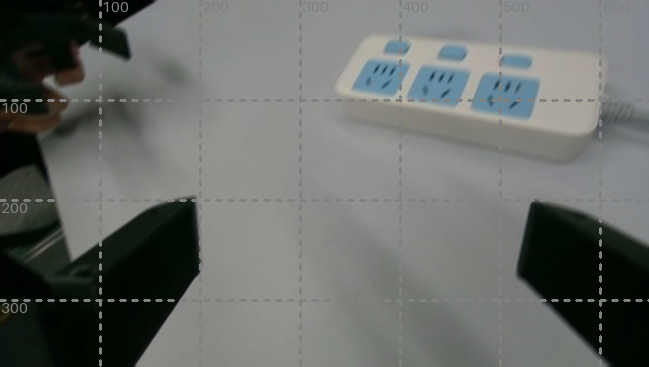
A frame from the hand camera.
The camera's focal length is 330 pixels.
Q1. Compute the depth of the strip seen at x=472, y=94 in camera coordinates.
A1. Around 21.5 cm.

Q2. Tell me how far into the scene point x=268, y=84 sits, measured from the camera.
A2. Around 31.9 cm.

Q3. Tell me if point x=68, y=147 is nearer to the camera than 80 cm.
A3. Yes.

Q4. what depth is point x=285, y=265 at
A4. Around 21.8 cm.

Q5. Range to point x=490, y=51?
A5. Around 23.1 cm.

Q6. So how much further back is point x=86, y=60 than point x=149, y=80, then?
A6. Around 6.3 cm.

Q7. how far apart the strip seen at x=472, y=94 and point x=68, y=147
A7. Around 39.0 cm.

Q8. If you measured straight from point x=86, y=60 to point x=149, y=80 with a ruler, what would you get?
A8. Around 14.1 cm.

